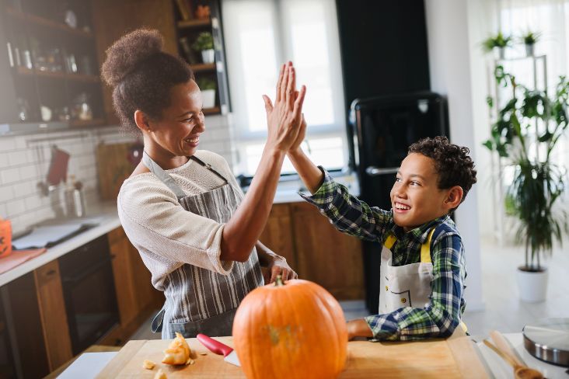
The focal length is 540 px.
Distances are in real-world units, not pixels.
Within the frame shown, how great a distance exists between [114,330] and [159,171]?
7.86ft

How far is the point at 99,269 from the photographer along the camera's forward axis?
318 centimetres

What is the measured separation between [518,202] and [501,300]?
2.36 feet

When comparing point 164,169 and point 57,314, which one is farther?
point 57,314

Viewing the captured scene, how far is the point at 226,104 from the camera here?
4.30 metres

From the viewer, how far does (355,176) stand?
171 inches

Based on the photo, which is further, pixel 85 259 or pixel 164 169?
pixel 85 259

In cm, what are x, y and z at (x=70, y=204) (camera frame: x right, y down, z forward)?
(-149, 11, 372)

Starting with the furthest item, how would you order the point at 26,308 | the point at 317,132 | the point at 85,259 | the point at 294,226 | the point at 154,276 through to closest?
the point at 317,132
the point at 294,226
the point at 85,259
the point at 26,308
the point at 154,276

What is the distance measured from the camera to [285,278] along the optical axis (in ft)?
4.09

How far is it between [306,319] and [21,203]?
9.60 ft

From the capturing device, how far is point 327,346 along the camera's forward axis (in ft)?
2.90

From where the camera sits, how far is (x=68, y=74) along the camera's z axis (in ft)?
11.7

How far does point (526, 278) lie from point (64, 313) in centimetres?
299

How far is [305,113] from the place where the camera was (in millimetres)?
4711

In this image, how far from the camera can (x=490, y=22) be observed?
5.08 m

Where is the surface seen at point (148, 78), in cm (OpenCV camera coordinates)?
(-29, -24, 115)

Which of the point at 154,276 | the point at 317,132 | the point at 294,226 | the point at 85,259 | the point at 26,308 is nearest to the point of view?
the point at 154,276

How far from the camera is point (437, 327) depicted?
3.42ft

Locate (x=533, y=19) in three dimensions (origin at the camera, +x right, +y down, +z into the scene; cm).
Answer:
(230, -157, 495)

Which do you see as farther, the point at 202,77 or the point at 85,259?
the point at 202,77

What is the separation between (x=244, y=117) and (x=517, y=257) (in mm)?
2762

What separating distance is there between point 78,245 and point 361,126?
6.14ft
